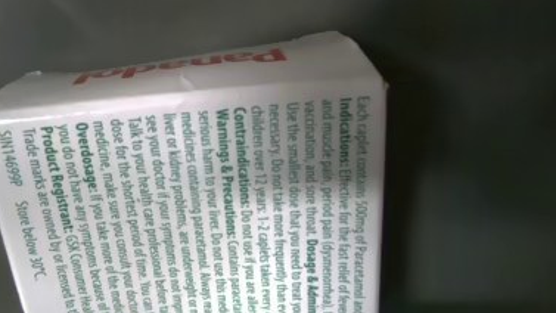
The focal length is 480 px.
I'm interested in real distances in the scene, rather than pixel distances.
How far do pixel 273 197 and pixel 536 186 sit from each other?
5.4 cm

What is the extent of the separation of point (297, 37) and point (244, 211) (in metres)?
0.03

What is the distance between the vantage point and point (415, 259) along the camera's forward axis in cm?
9.4

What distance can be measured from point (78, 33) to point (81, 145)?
26mm

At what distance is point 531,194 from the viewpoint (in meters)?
0.09

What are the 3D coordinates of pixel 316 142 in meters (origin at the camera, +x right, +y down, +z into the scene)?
(0.005, -0.002, 0.062)

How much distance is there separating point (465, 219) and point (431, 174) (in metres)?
0.01

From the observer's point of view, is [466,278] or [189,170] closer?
[189,170]

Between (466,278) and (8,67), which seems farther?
(466,278)

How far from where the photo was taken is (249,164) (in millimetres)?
61

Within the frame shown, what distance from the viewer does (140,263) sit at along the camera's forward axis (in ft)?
0.21

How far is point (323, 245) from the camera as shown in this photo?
0.220 feet

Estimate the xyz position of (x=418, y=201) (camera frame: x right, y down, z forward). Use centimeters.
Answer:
(2.5, 0.8, 9.0)

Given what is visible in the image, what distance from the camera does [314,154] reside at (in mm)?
62

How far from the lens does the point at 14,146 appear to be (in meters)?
0.06

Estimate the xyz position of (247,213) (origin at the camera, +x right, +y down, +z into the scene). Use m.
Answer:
(-0.004, 0.008, 0.064)

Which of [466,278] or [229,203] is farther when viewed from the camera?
[466,278]

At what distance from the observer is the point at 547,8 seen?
0.08 m

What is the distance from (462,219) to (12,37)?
0.09 meters

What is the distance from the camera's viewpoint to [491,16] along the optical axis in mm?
81
